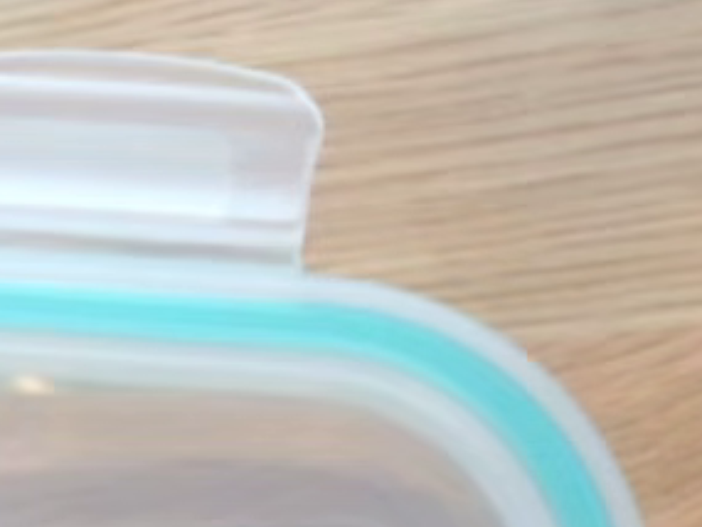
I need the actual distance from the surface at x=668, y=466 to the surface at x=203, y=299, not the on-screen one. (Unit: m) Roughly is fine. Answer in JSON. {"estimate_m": 0.07}
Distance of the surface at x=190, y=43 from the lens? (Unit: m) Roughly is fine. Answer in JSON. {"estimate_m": 0.23}
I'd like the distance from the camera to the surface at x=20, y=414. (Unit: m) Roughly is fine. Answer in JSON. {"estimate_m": 0.22}
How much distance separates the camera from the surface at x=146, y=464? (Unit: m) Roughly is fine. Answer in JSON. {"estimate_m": 0.22}
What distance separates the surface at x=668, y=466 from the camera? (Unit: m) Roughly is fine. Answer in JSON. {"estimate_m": 0.21}
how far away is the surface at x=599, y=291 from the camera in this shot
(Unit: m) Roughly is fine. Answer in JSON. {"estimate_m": 0.21}
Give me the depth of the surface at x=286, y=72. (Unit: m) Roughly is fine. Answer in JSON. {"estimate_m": 0.22}
